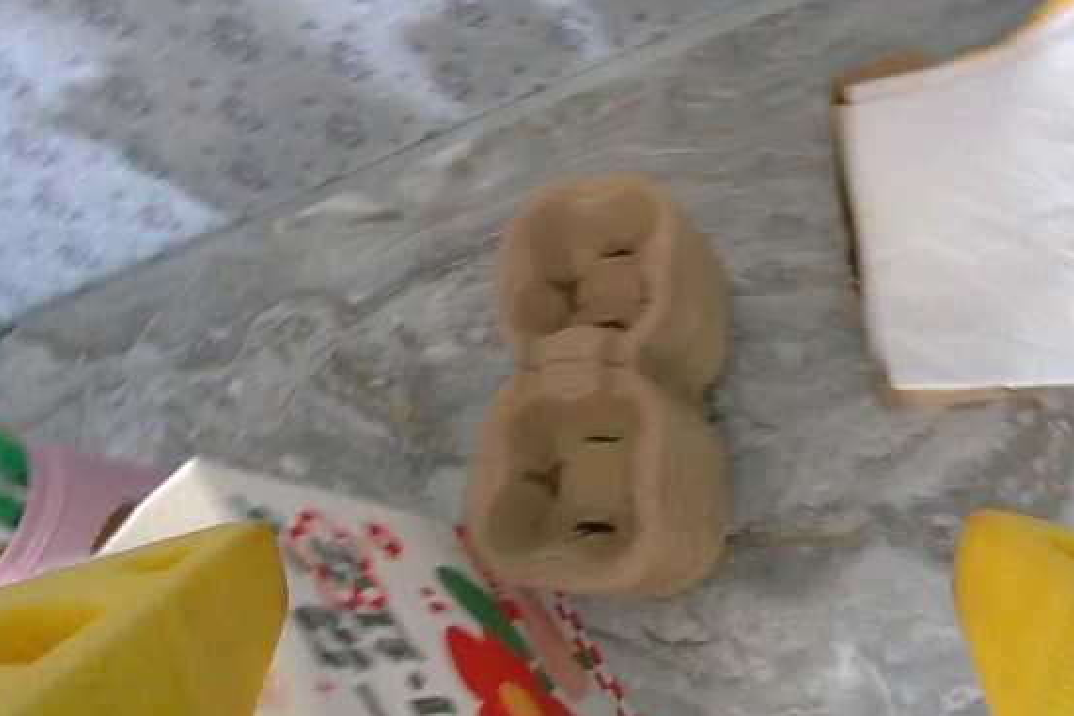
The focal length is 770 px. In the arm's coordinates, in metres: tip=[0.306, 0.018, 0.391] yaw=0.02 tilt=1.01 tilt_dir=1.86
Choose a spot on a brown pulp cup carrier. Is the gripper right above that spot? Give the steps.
Brown pulp cup carrier: at (599, 383)
Going straight down, the gripper lands at: (911, 657)
Offset right in the picture ≈ -0.112 m
Offset up in the picture ≈ 0.121 m
Picture right, in the arm's axes = (cos(yaw), sin(yaw)) = (cos(0.02), sin(0.02)) = (1.000, 0.020)
Picture up, in the arm's axes = (-sin(yaw), cos(yaw)) = (-0.020, 1.000)
Move = offset right · picture right + offset up · picture up = -0.112 · (1.000, 0.020) + 0.121 · (-0.020, 1.000) = (-0.114, 0.119) m
Goal = tip + move = (0.306, 0.018) + (-0.114, 0.119) = (0.192, 0.137) m
Distance to move = √((-0.114)² + 0.119²) = 0.165 m
Lined up (within 0.02 m)? 0.165 ≥ 0.02, so no
